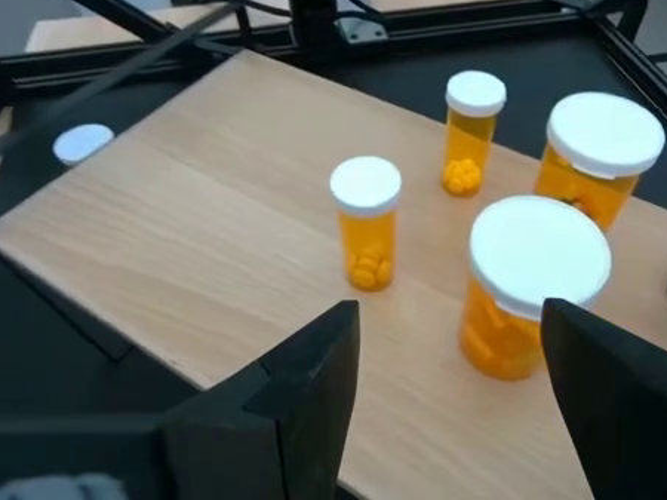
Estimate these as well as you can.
To shift a zoomed-in viewing window from the small orange bottle @ x=366, y=178 over to the white cap @ x=541, y=257, would the window move left or right?
Right
If this photo were mirrored horizontally, which would appear on the left, the small orange bottle @ x=366, y=178 or the white cap @ x=541, y=257?
The white cap
Suppose the gripper picks items starting from the bottom of the frame and working up. Which of the white cap @ x=541, y=257 or the small orange bottle @ x=366, y=178 does it pick second?
The small orange bottle
